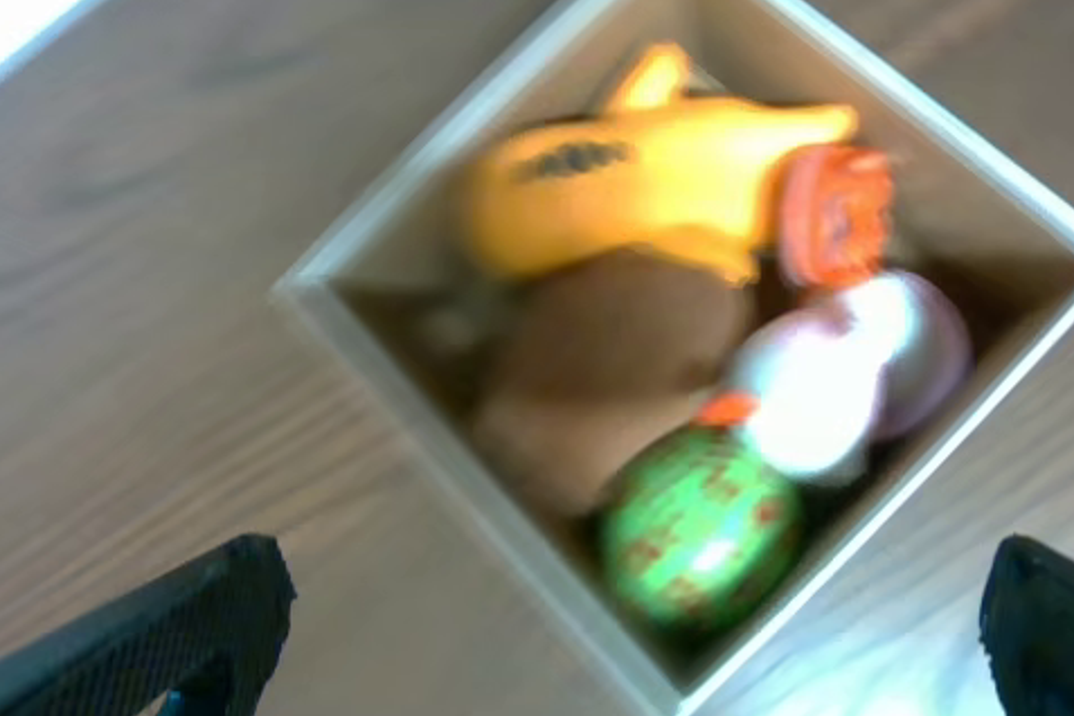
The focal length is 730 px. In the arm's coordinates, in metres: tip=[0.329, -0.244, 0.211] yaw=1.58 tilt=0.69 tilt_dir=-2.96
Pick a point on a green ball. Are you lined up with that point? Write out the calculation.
Green ball: pixel (701, 525)
Spot straight below the gripper: (679, 524)
Offset right in the picture ≈ 0.007 m
Offset up in the picture ≈ 0.000 m
Picture right, in the arm's axes = (cos(yaw), sin(yaw)) = (cos(1.58), sin(1.58)) = (-0.009, 1.000)
Picture up, in the arm's axes = (-sin(yaw), cos(yaw)) = (-1.000, -0.009)
Move = offset right · picture right + offset up · picture up = 0.007 · (-0.009, 1.000) + 0.000 · (-1.000, -0.009) = (0.000, 0.007) m
Goal = tip + move = (0.329, -0.244) + (0.000, 0.007) = (0.329, -0.237) m
Distance to move = √(0.000² + 0.007²) = 0.007 m
Lined up (within 0.02 m)? 0.007 < 0.02, so yes
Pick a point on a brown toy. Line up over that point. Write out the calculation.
Brown toy: pixel (606, 363)
Spot straight below the gripper: (679, 524)
Offset right in the picture ≈ -0.025 m
Offset up in the picture ≈ 0.052 m
Picture right, in the arm's axes = (cos(yaw), sin(yaw)) = (cos(1.58), sin(1.58)) = (-0.009, 1.000)
Picture up, in the arm's axes = (-sin(yaw), cos(yaw)) = (-1.000, -0.009)
Move = offset right · picture right + offset up · picture up = -0.025 · (-0.009, 1.000) + 0.052 · (-1.000, -0.009) = (-0.052, -0.025) m
Goal = tip + move = (0.329, -0.244) + (-0.052, -0.025) = (0.277, -0.269) m
Distance to move = √((-0.052)² + (-0.025)²) = 0.058 m
Lined up to begin with (within 0.02 m)? 0.058 ≥ 0.02, so no
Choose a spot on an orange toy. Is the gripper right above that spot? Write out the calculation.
Orange toy: pixel (831, 217)
Spot straight below the gripper: (679, 524)
Offset right in the picture ≈ 0.054 m
Offset up in the picture ≈ 0.107 m
Picture right, in the arm's axes = (cos(yaw), sin(yaw)) = (cos(1.58), sin(1.58)) = (-0.009, 1.000)
Picture up, in the arm's axes = (-sin(yaw), cos(yaw)) = (-1.000, -0.009)
Move = offset right · picture right + offset up · picture up = 0.054 · (-0.009, 1.000) + 0.107 · (-1.000, -0.009) = (-0.107, 0.053) m
Goal = tip + move = (0.329, -0.244) + (-0.107, 0.053) = (0.222, -0.191) m
Distance to move = √((-0.107)² + 0.053²) = 0.119 m
Lined up (within 0.02 m)? 0.119 ≥ 0.02, so no
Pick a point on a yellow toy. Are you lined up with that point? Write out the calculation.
Yellow toy: pixel (618, 181)
Spot straight below the gripper: (679, 524)
Offset right in the picture ≈ -0.021 m
Offset up in the picture ≈ 0.118 m
Picture right, in the arm's axes = (cos(yaw), sin(yaw)) = (cos(1.58), sin(1.58)) = (-0.009, 1.000)
Picture up, in the arm's axes = (-sin(yaw), cos(yaw)) = (-1.000, -0.009)
Move = offset right · picture right + offset up · picture up = -0.021 · (-0.009, 1.000) + 0.118 · (-1.000, -0.009) = (-0.118, -0.022) m
Goal = tip + move = (0.329, -0.244) + (-0.118, -0.022) = (0.211, -0.266) m
Distance to move = √((-0.118)² + (-0.022)²) = 0.120 m
Lined up (within 0.02 m)? 0.120 ≥ 0.02, so no
